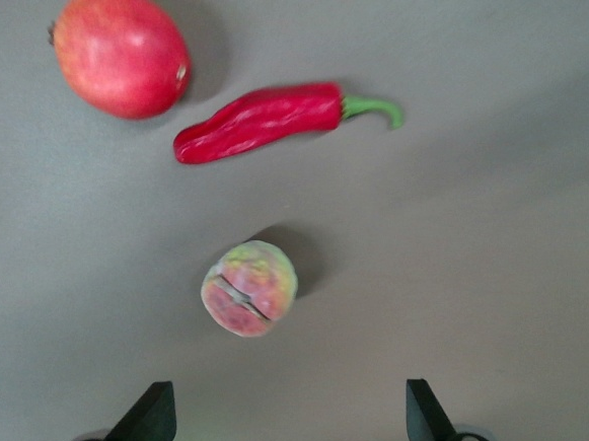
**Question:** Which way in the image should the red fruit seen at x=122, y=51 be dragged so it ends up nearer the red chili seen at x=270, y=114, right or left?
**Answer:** right

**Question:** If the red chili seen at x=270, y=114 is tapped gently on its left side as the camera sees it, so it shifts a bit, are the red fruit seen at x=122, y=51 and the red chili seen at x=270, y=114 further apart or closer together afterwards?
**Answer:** further apart

